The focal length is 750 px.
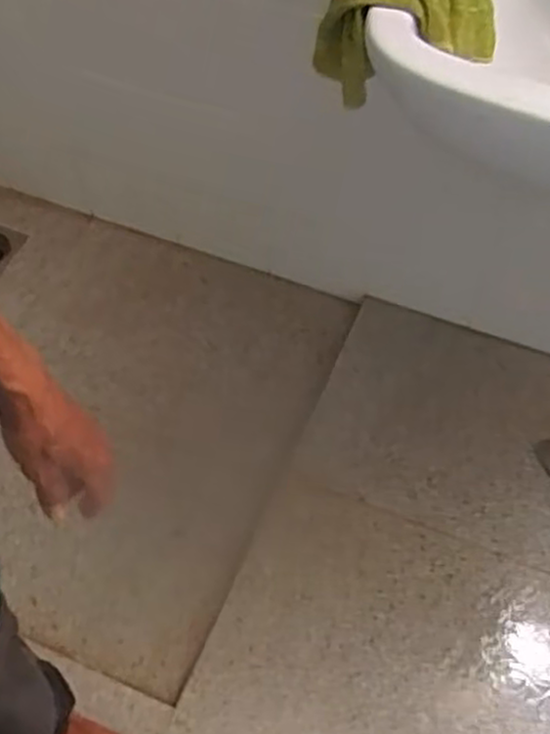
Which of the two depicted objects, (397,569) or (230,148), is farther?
(230,148)

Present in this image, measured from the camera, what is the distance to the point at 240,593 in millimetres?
1140

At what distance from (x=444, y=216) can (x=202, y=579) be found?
2.476 feet

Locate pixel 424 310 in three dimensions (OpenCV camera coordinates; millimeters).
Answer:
(294, -108, 1475)

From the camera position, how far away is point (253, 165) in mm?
1415

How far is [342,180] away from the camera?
1.39 metres

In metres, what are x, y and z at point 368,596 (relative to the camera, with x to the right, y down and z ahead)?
(0.144, 0.351, 1.127)

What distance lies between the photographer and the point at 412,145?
1.27 metres

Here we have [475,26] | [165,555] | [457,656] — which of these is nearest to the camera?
[475,26]

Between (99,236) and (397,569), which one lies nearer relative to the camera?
(397,569)

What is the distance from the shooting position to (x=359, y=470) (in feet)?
4.11

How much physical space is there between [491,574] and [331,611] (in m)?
0.26

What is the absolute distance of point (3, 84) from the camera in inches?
56.24

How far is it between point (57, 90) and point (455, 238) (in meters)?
0.77

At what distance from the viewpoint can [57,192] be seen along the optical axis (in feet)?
5.36

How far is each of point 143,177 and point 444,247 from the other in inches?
23.94

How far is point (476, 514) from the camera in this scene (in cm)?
119.9

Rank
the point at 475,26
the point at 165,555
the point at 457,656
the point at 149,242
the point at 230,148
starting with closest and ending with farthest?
1. the point at 475,26
2. the point at 457,656
3. the point at 165,555
4. the point at 230,148
5. the point at 149,242

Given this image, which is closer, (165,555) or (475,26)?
(475,26)

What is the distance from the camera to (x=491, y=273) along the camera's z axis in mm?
1371

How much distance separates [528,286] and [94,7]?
2.828ft

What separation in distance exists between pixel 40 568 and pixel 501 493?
755 millimetres

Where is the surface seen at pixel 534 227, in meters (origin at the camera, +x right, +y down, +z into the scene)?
(0.442, -0.234, 1.282)
